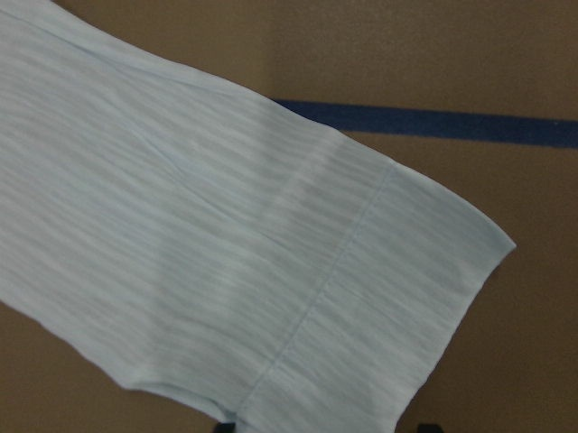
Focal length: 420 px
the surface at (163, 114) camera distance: 16.4 cm
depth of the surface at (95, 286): 16.6 cm
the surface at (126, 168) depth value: 16.6 cm
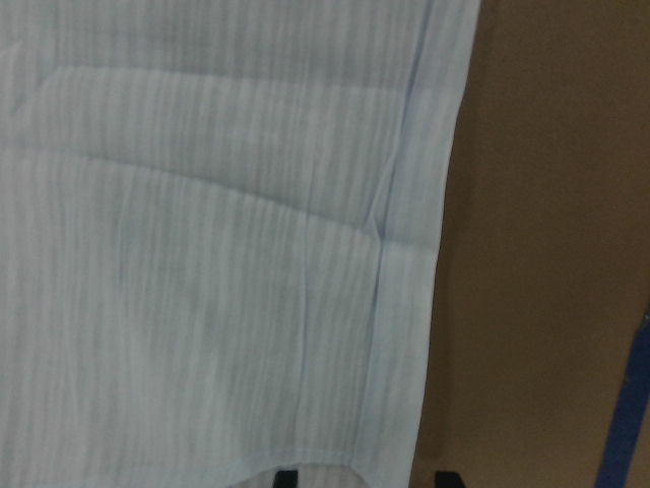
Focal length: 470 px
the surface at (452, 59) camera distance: 14.2 cm
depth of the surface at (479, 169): 14.6 cm
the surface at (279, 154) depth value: 14.8 cm
